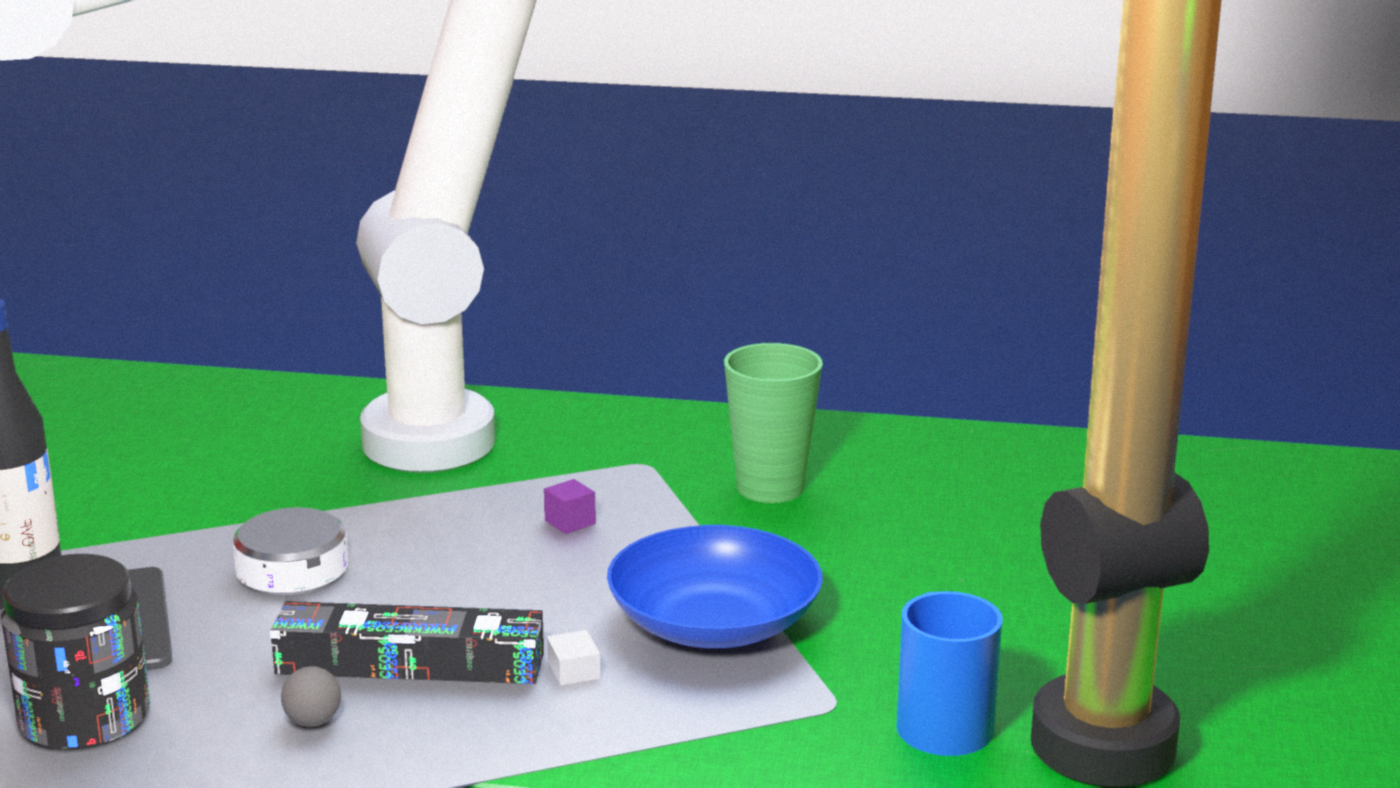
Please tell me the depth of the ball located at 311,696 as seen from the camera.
About 1.35 metres
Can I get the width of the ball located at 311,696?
About 0.04 metres
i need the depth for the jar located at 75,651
About 1.31 metres
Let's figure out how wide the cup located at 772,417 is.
About 0.07 metres
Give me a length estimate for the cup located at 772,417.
About 0.13 metres
